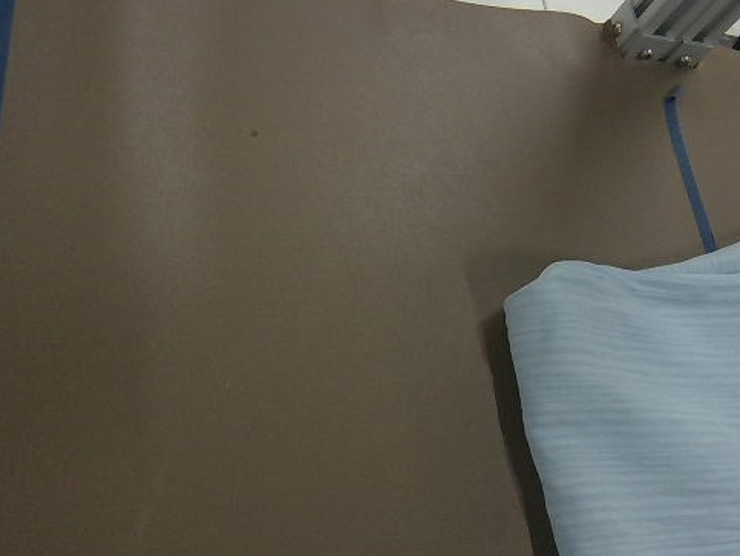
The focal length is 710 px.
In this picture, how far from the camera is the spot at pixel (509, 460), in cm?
The distance from the camera to the spot at pixel (509, 460) is 33.5 cm.
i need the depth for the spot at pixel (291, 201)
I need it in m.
Looking through the camera, the spot at pixel (291, 201) is about 0.354 m away.
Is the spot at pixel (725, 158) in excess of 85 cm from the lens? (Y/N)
N
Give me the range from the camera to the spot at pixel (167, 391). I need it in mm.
The spot at pixel (167, 391) appears at a camera distance of 301 mm.
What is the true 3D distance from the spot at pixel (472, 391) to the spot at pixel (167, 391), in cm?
In the real scene, the spot at pixel (472, 391) and the spot at pixel (167, 391) are separated by 14.0 cm, point to point.
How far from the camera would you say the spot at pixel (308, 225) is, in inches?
From where the picture was taken, the spot at pixel (308, 225) is about 13.8 in away.
